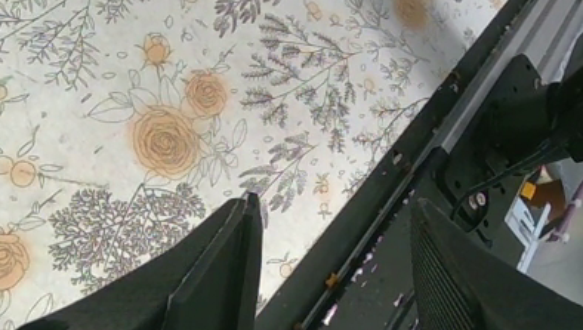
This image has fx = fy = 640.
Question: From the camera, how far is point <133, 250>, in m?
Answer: 0.337 m.

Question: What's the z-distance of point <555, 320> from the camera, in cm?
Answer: 7.4 cm.

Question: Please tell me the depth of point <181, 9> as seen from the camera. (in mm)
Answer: 390 mm.

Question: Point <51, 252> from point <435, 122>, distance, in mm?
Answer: 311 mm.

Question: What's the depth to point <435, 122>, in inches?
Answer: 20.0 in.

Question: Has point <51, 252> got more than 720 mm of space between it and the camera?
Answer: No.

